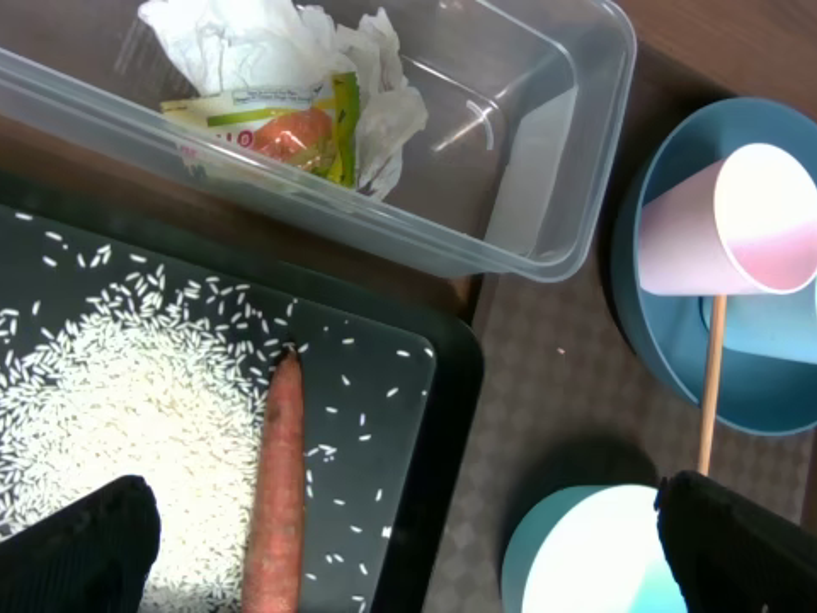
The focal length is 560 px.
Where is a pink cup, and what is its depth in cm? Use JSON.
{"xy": [708, 215], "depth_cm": 27.2}
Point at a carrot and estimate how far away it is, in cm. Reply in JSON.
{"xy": [273, 559], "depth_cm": 25.0}
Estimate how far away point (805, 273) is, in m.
0.283
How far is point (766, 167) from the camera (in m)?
0.279
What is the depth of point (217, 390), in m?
0.269
